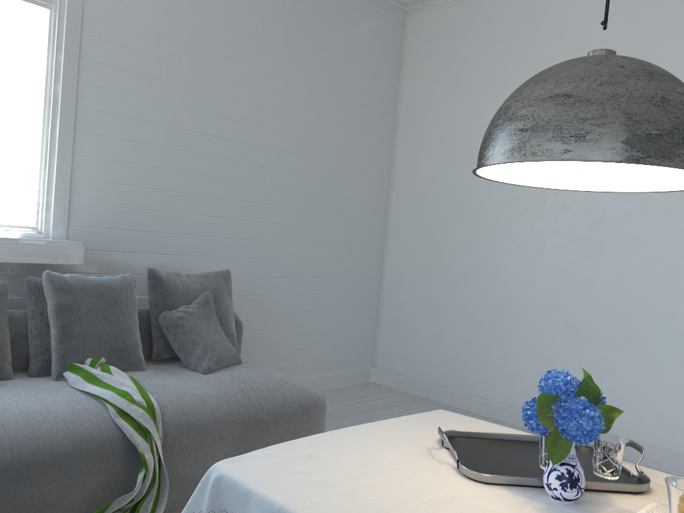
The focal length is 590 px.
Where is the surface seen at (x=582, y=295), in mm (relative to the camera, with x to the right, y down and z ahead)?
(1822, 215, 4495)

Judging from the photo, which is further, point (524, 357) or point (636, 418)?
point (524, 357)

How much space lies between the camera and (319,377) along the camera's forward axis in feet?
17.7

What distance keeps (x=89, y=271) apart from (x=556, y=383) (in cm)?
313

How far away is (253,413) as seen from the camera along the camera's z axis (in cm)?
314

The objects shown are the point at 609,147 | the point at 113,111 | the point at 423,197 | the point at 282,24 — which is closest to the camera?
the point at 609,147

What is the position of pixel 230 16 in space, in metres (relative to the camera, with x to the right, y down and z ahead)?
(-0.83, -1.85, 4.38)

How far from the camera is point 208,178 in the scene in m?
4.38

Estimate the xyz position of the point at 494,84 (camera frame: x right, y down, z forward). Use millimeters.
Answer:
(1305, -1562, 5063)

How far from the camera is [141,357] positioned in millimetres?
3349

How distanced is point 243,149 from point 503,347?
8.72 feet

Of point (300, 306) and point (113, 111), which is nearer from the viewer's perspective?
point (113, 111)

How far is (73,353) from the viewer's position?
3077 millimetres

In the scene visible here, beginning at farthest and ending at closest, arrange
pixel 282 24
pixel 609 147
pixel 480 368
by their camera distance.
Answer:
pixel 480 368, pixel 282 24, pixel 609 147

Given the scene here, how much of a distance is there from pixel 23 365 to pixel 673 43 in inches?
181

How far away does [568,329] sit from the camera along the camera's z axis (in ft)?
14.9

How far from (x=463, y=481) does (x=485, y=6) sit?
459 cm

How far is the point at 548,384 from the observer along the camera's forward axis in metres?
1.61

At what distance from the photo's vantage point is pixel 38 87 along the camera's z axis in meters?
3.55

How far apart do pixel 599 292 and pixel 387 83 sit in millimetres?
2768

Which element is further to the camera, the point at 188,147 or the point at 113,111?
the point at 188,147

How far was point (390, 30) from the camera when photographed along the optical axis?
223 inches

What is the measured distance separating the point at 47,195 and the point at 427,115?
11.1 ft
